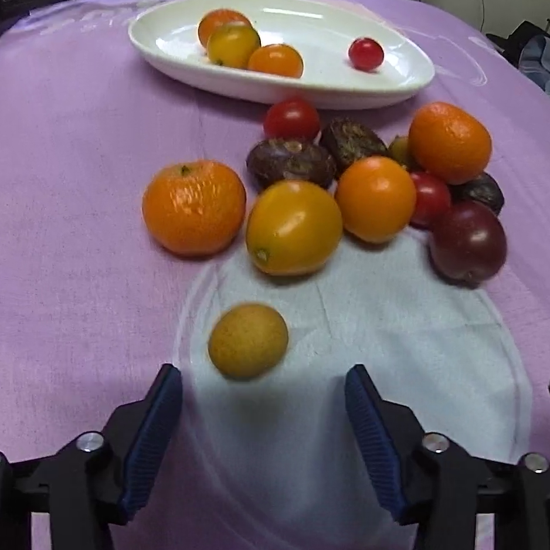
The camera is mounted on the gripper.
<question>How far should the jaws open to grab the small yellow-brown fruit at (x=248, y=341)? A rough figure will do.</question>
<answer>3 centimetres</answer>
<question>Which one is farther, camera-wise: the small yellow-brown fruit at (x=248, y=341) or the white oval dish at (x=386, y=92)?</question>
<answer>The white oval dish</answer>
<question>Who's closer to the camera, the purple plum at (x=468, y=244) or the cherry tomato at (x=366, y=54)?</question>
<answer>The purple plum</answer>
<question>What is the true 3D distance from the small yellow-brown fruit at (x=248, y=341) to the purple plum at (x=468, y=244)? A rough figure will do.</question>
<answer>10 centimetres</answer>
